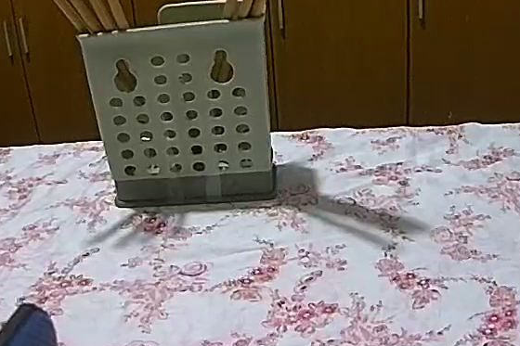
Which side of centre would the pale perforated utensil holder seen at column 180, row 94 appear on in a copy of this photo wrongly mirrored left-to-right twice, right or left?
left
Would a gripper nudging the pale perforated utensil holder seen at column 180, row 94 straight to the image's closest side edge push it right or left?
left
